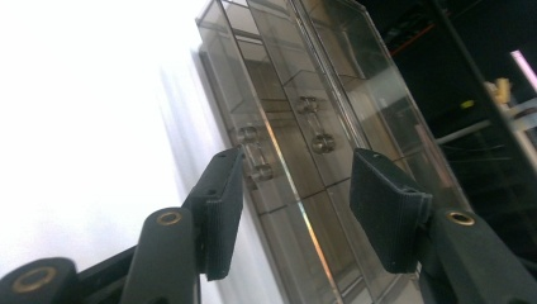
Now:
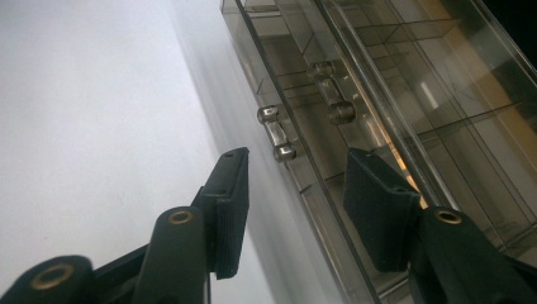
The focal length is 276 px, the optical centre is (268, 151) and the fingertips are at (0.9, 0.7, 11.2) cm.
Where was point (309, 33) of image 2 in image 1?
[295, 68]
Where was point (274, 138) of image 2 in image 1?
[252, 159]
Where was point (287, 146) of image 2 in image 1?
[266, 167]
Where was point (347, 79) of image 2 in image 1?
[330, 115]
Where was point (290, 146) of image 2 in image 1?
[268, 167]
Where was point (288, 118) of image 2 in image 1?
[269, 139]
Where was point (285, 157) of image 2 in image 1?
[263, 177]
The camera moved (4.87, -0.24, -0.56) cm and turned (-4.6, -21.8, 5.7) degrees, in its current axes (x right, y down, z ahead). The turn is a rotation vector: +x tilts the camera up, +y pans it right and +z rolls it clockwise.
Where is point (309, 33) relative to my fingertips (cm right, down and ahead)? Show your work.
Match in image 1: (295, 68)
Lens distortion: small
Without the rotation = (295, 68) rotated by (4.6, 21.8, -5.7) degrees = (402, 23)
Shift in x = 402 − 309 = 93 px
Pixels from centre = 402 − 268 = 134 px
Depth = (focal length × move right − pixels from centre × move ahead) / shift = (276 × 4.87 − 134 × (-0.56)) / 93 = (1344.12 − (-75.04)) / 93 = 1419.16 / 93 = 15.3 cm
Right of the camera = (x − centre x) × depth / focal length = (309 − 268) × 15.3 / 276 = 2.3 cm
Down from the camera = (y − centre y) × depth / focal length = (33 − 151) × 15.3 / 276 = -6.5 cm
From the fingertips = (right, down, depth) − fingertips = (2.3, -6.5, 15.3) − (0.9, 0.7, 11.2) = (1.4, -7.2, 4.1) cm
Would the fingertips close on that exact spot? no
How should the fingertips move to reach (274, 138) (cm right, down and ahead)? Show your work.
Match in image 1: (252, 159)
Lens distortion: small
Without the rotation = (252, 159) rotated by (4.6, 21.8, -5.7) degrees = (360, 133)
Shift in x = 360 − 274 = 86 px
Pixels from centre = 360 − 268 = 92 px
Depth = (focal length × move right − pixels from centre × move ahead) / shift = (276 × 4.87 − 92 × (-0.56)) / 86 = (1344.12 − (-51.52)) / 86 = 1395.64 / 86 = 16.2 cm
Right of the camera = (x − centre x) × depth / focal length = (274 − 268) × 16.2 / 276 = 0.4 cm
Down from the camera = (y − centre y) × depth / focal length = (138 − 151) × 16.2 / 276 = -0.8 cm
From the fingertips = (right, down, depth) − fingertips = (0.4, -0.8, 16.2) − (0.9, 0.7, 11.2) = (-0.5, -1.5, 5.0) cm
Would the fingertips close on that exact spot? no
